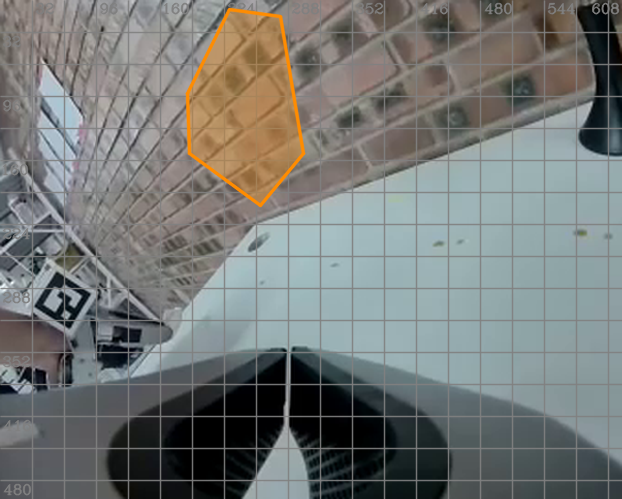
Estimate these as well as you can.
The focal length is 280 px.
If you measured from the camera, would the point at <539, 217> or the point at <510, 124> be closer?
The point at <539, 217>.

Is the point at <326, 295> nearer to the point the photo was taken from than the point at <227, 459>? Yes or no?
No.

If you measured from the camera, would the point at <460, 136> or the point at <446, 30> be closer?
The point at <446, 30>.

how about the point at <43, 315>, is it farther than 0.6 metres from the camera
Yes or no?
No.

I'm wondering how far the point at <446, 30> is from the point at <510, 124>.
About 0.157 metres.

